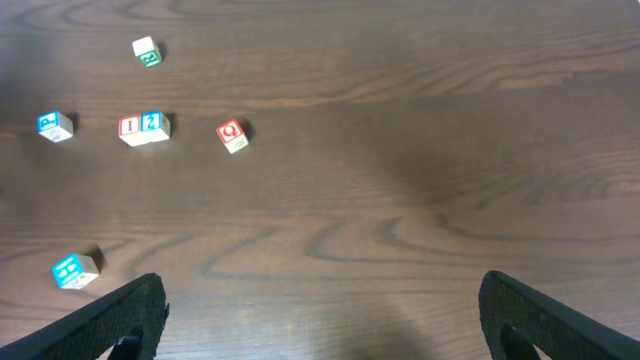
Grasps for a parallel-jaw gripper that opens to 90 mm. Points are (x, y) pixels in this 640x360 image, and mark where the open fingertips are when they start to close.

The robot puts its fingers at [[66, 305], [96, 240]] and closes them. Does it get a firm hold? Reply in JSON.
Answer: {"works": true}

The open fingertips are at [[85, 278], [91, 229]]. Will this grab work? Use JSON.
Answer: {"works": false, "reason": "finger_hits_object"}

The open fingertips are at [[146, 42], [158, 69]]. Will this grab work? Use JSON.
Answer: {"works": true}

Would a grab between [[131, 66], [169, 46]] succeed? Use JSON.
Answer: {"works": true}

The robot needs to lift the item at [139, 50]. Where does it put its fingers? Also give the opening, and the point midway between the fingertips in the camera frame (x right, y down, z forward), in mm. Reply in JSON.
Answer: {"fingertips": [[136, 61], [166, 50]], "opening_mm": 52, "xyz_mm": [-273, -202, 531]}

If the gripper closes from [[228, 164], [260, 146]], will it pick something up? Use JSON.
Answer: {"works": false, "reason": "misses"}

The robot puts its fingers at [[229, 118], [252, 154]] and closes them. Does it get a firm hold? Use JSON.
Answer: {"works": true}

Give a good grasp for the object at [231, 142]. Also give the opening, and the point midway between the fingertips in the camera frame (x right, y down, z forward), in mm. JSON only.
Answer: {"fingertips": [[218, 148], [250, 130]], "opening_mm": 51, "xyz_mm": [-118, -56, 466]}

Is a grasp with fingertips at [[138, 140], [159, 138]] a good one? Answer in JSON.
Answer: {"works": false, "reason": "too_narrow"}

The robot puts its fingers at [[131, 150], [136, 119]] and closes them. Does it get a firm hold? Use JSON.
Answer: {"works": true}

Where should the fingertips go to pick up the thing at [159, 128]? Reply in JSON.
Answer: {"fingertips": [[141, 156], [173, 108]]}

